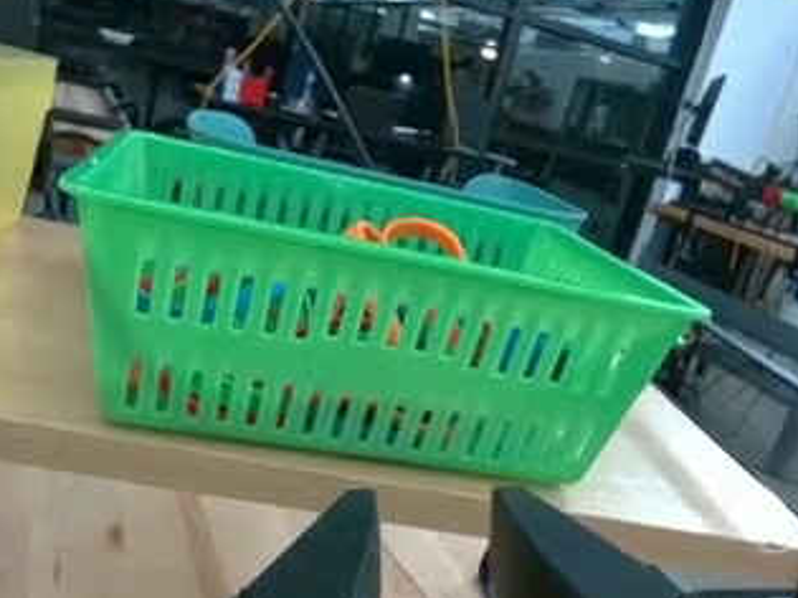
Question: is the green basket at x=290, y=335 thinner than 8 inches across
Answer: Yes

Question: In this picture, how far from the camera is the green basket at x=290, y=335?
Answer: Approximately 19.1 centimeters.

